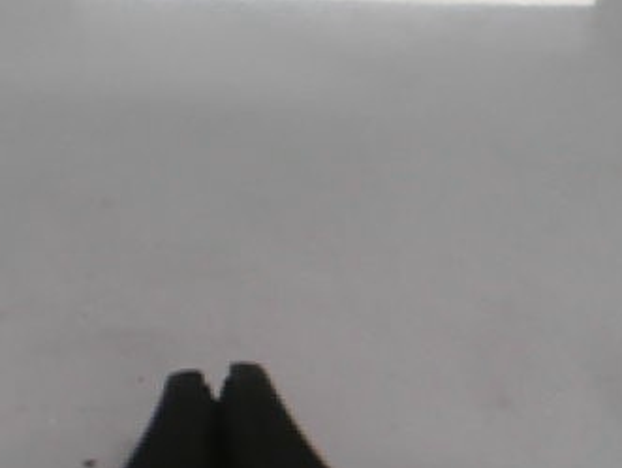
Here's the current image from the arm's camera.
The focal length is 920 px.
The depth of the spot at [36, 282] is 15.1 cm.
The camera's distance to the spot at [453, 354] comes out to 15.4 cm.
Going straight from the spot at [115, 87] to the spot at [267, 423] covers 7.8 cm.
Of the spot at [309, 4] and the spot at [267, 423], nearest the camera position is the spot at [267, 423].
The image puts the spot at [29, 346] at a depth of 15.0 cm.
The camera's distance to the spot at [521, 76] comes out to 16.0 cm.
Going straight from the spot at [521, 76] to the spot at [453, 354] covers 4.9 cm.
